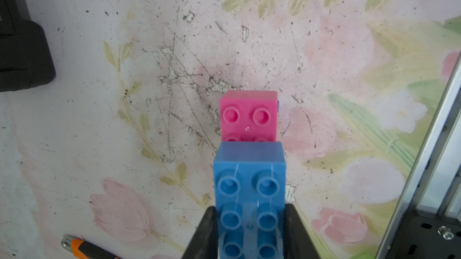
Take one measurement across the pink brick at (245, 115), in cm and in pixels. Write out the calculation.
Real span ≈ 3.0 cm
Edges: (220, 115), (277, 116)
Span in pixels = √((277 − 220)² + (116 − 115)²) = 57 px
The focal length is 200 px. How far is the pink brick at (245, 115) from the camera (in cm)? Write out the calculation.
Depth = focal length × real span / span in pixels = 200 × 3.0 / 57 = 10.5 cm
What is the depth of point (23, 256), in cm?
38.8
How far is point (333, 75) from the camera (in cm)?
20.5
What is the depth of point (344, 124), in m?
0.217
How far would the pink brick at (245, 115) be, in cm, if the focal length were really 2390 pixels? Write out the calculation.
Depth = focal length × real span / span in pixels = 2390 × 3.0 / 57 = 125.8 cm
